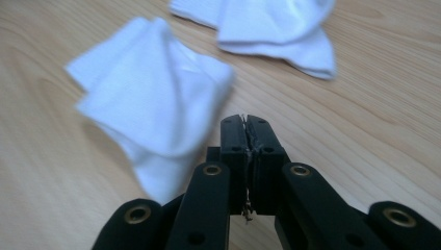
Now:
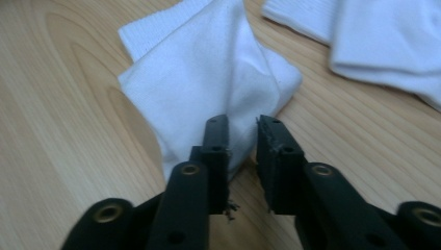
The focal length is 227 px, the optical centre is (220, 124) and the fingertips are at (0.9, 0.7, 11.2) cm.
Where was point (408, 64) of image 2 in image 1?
[272, 37]
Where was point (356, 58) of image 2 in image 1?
[233, 36]
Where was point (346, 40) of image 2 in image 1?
[227, 23]
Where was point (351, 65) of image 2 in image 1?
[232, 42]
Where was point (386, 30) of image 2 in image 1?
[258, 14]
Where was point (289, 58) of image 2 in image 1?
[189, 43]
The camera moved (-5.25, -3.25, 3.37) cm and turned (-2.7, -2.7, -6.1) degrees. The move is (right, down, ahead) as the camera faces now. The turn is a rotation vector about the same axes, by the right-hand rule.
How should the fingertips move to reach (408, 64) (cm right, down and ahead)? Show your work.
Match in image 1: (272, 37)
Lens distortion: small
Corrected for the turn = (272, 37) rotated by (2.7, 2.7, 6.1) degrees = (294, 30)
Disparity in x = 294 − 408 = -114 px
Pixels from centre = 294 − 220 = 74 px
Depth = (focal length × move right − pixels from centre × move ahead) / disparity = (227 × (-5.25) − 74 × 3.37) / (-114) = (-1191.75 − 249.38) / (-114) = -1441.13 / (-114) = 12.6 cm
Right of the camera ≈ 10.6 cm
Down from the camera ≈ -3.4 cm
From the fingertips = (right, down, depth) − fingertips = (10.6, -3.4, 12.6) − (0.9, 0.7, 11.2) = (9.7, -4.1, 1.4) cm
If I closed now, would that point be between the fingertips? no
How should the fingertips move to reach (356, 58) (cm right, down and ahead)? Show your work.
Match in image 1: (233, 36)
Lens distortion: small
Corrected for the turn = (233, 36) rotated by (2.7, 2.7, 6.1) degrees = (254, 26)
Disparity in x = 254 − 356 = -102 px
Pixels from centre = 254 − 220 = 34 px
Depth = (focal length × move right − pixels from centre × move ahead) / disparity = (227 × (-5.25) − 34 × 3.37) / (-102) = (-1191.75 − 114.58) / (-102) = -1306.33 / (-102) = 12.8 cm
Right of the camera = (x − centre x) × depth / focal length = (356 − 220) × 12.8 / 227 = 7.7 cm
Down from the camera = (y − centre y) × depth / focal length = (58 − 124) × 12.8 / 227 = -3.7 cm
From the fingertips = (right, down, depth) − fingertips = (7.7, -3.7, 12.8) − (0.9, 0.7, 11.2) = (6.8, -4.4, 1.6) cm
If I closed now, would that point be between the fingertips? no
